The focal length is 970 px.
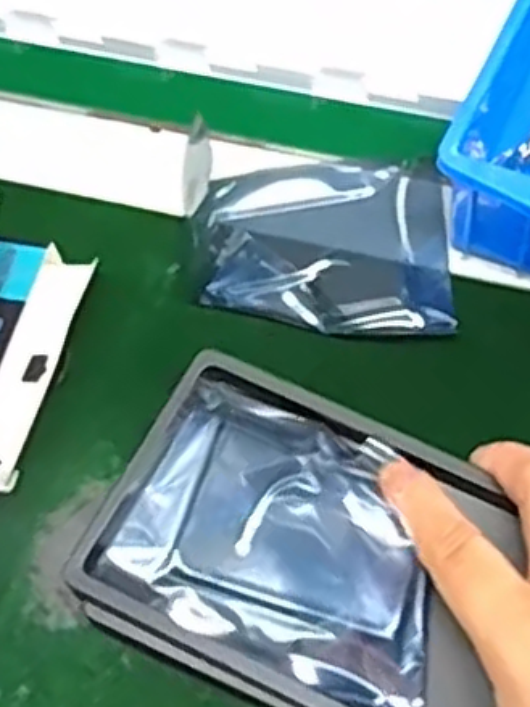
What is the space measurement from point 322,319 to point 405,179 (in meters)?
0.077

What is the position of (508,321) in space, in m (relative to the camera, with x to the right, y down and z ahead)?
(0.096, -0.013, 0.377)

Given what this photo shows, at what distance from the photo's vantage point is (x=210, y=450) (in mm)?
338

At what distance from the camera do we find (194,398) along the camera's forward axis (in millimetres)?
346

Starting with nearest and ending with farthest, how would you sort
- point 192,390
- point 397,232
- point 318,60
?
point 192,390
point 397,232
point 318,60

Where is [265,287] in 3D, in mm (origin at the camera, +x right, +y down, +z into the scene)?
(0, -26, 385)

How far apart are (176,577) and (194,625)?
0.017 meters

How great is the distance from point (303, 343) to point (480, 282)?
75 mm

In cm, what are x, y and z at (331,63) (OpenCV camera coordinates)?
(3.0, -13.2, 43.4)

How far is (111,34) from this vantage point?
0.452 meters

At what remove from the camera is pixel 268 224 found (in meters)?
0.403

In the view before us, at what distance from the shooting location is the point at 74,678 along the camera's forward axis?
0.336 metres

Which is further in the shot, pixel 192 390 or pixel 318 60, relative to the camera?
pixel 318 60

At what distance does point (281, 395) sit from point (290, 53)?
0.178m

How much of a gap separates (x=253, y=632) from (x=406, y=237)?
169mm

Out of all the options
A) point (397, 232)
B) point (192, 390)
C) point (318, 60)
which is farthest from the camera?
point (318, 60)

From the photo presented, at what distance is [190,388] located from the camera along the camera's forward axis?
0.344 meters

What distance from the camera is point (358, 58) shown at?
434mm

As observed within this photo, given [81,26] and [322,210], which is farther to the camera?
[81,26]

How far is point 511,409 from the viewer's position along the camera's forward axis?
37.3 centimetres

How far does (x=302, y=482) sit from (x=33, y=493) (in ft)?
0.335

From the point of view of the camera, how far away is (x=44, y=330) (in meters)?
0.387
